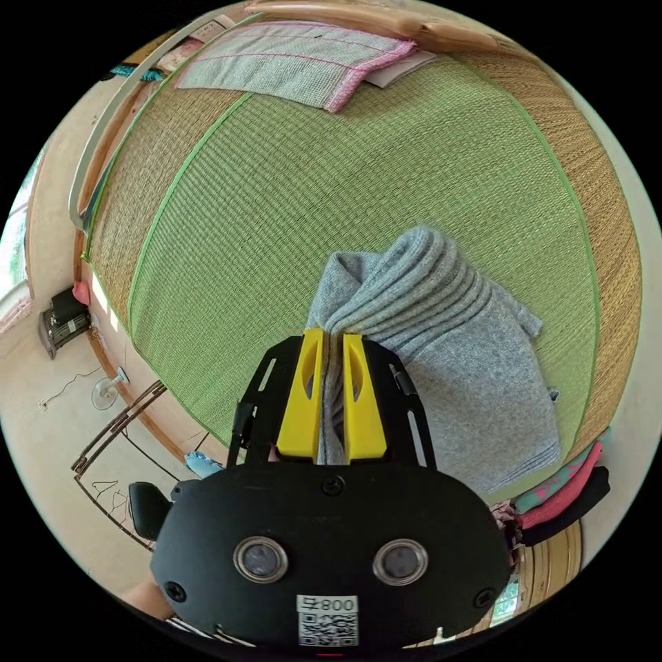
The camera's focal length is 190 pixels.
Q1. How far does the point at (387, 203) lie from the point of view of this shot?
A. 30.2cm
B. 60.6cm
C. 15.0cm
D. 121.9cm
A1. C. 15.0cm

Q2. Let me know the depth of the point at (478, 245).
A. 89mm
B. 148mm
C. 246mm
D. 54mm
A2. B. 148mm

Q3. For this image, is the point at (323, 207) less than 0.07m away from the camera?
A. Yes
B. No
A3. B. No

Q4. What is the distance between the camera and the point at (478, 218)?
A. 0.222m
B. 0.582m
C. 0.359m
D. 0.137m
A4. D. 0.137m

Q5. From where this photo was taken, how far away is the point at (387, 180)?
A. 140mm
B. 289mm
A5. A. 140mm

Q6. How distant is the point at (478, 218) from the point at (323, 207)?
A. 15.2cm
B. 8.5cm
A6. A. 15.2cm

